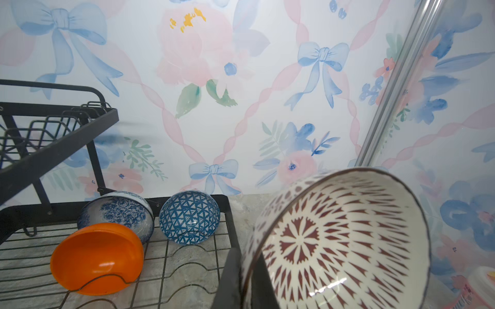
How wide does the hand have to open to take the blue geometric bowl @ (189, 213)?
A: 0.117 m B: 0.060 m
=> A
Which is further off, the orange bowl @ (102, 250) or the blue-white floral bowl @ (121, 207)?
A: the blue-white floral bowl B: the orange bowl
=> A
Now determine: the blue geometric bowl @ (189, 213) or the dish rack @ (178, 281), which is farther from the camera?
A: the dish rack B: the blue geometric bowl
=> B
